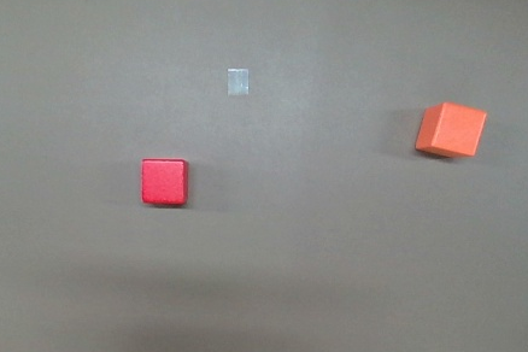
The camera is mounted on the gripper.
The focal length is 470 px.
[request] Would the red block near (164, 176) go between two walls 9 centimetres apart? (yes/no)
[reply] yes
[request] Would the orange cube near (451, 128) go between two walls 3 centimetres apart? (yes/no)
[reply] no
